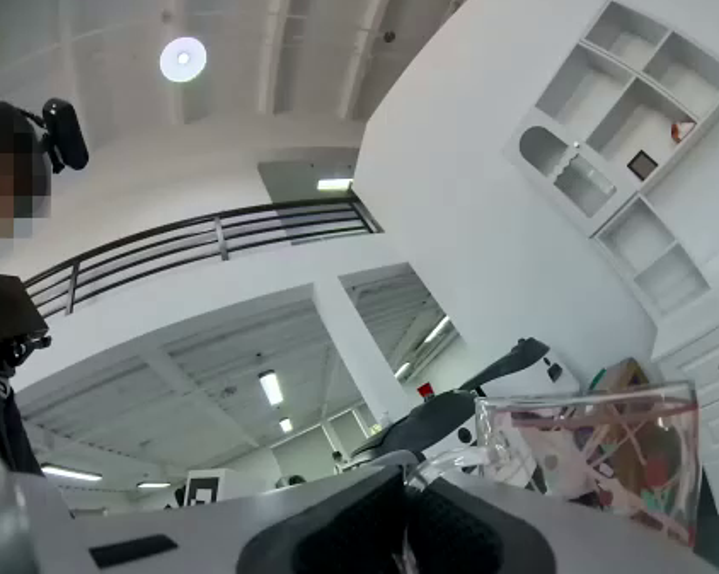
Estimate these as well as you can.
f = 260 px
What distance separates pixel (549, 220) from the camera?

~127.3 centimetres.

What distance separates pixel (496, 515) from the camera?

~4.9 centimetres.

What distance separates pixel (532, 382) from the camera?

~102.9 centimetres.

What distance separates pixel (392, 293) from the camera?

~321.4 centimetres.

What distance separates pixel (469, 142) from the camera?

~165.6 centimetres.

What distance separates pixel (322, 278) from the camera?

~221.6 centimetres.

